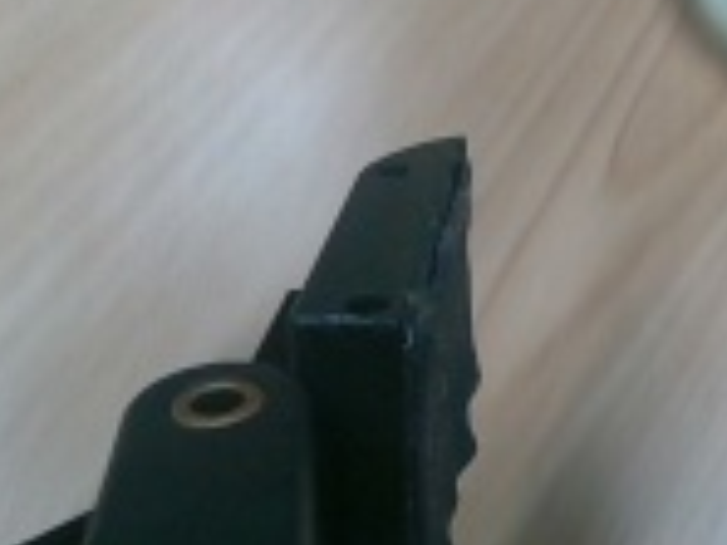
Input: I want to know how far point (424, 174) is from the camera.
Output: 3.7 inches
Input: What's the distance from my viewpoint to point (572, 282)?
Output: 5.8 inches
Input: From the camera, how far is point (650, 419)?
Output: 5.5 inches
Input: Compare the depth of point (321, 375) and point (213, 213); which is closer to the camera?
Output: point (321, 375)
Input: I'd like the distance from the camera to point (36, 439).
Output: 5.4 inches
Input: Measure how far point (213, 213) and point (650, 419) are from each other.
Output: 2.6 inches
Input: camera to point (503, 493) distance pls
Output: 5.3 inches
